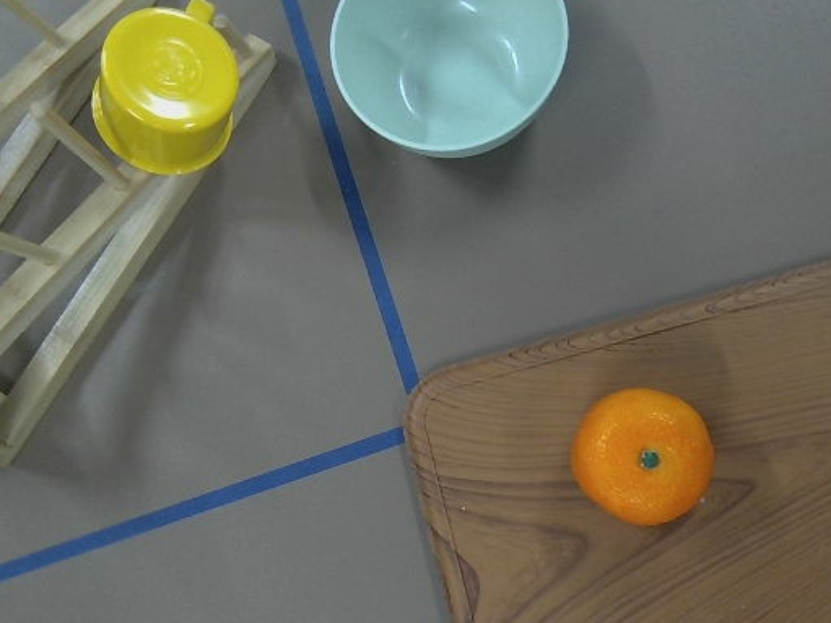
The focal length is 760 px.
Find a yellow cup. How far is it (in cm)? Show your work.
Location: (163, 91)
Opposite edges: (166, 8), (166, 174)
Span in the image = 174 - 8 = 166 px
Real span: about 8.9 cm
Depth = focal length * real span / span in the image = 760 * 8.9 / 166 = 40.7 cm
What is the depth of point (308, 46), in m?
0.492
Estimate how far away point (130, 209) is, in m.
0.444
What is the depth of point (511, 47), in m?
0.465
